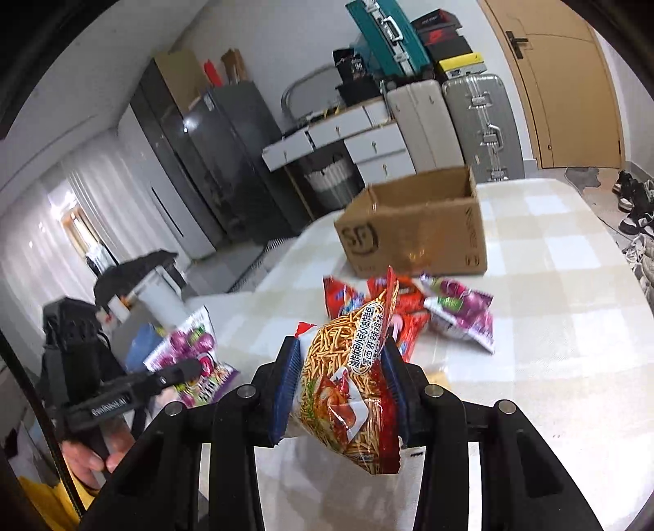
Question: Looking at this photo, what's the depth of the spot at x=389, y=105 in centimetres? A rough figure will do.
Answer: 108

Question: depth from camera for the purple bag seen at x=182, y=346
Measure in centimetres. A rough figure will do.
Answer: 22

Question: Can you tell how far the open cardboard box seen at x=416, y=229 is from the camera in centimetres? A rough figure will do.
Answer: 27

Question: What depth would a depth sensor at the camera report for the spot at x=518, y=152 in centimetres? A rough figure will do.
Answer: 93

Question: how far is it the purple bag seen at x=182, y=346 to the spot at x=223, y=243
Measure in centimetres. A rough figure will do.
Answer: 275

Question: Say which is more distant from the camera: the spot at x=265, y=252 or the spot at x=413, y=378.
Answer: spot at x=265, y=252

